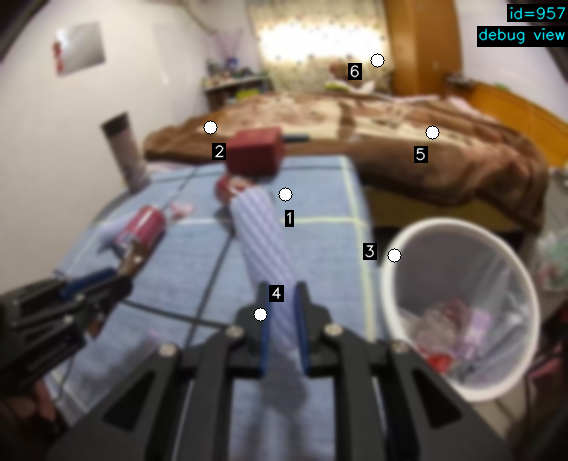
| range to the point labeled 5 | 679 millimetres. |
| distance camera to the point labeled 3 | 212 millimetres. |
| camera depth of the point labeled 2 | 833 millimetres. |
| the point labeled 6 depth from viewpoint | 1658 millimetres. |
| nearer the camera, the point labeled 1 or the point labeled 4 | The point labeled 4. |
